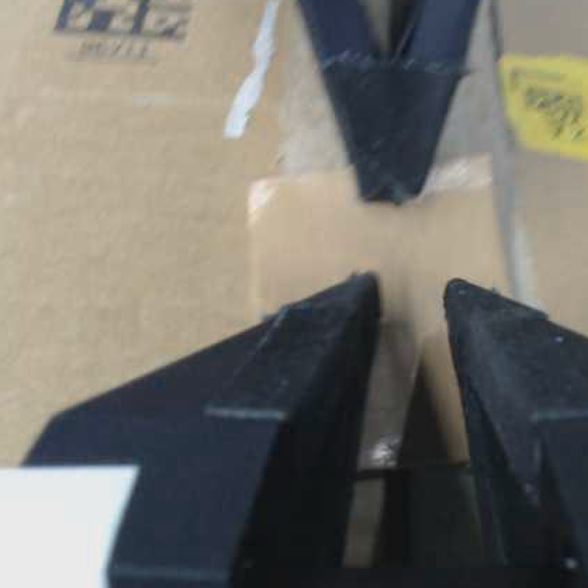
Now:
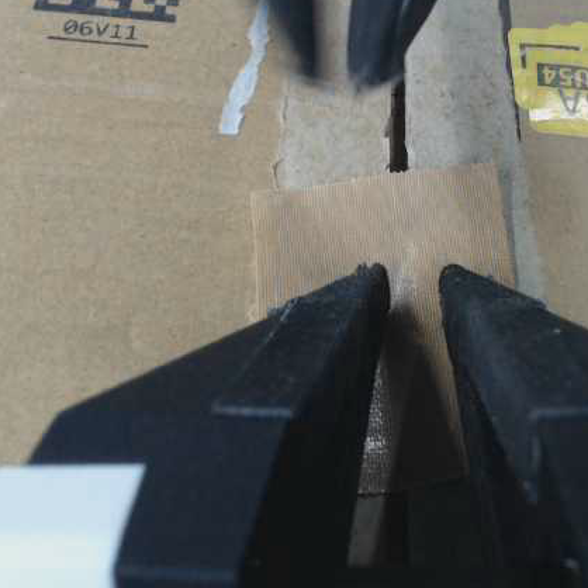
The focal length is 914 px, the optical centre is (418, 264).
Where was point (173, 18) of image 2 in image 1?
[183, 37]
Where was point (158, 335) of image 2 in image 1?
[167, 320]
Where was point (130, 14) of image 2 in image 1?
[143, 34]
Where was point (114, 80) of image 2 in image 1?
[128, 89]
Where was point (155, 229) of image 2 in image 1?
[165, 224]
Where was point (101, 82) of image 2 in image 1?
[116, 90]
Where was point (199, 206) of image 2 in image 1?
[207, 204]
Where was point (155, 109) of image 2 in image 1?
[167, 116]
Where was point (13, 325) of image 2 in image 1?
[26, 306]
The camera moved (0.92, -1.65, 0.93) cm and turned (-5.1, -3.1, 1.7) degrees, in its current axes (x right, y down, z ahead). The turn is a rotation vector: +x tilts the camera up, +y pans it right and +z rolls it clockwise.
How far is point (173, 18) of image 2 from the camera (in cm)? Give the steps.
In image 1: (183, 37)
Lens distortion: small
Corrected for the turn = (183, 37) rotated by (5.1, 3.1, -1.7) degrees = (222, -42)
Disparity in y = -42 - 18 = -60 px
Pixels from centre = -42 - 264 = -306 px
Depth = (focal length * move down - pixels from centre * move ahead) / disparity = (914 * (-1.65) - (-306) * 0.93) / (-60) = (-1508.1 - (-284.58)) / (-60) = -1223.52 / (-60) = 20.4 cm
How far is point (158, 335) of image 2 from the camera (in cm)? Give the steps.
In image 1: (167, 320)
Lens distortion: small
Corrected for the turn = (167, 320) rotated by (5.1, 3.1, -1.7) degrees = (220, 245)
Disparity in y = 245 - 335 = -90 px
Pixels from centre = 245 - 264 = -19 px
Depth = (focal length * move down - pixels from centre * move ahead) / disparity = (914 * (-1.65) - (-19) * 0.93) / (-90) = (-1508.1 - (-17.67)) / (-90) = -1490.43 / (-90) = 16.6 cm
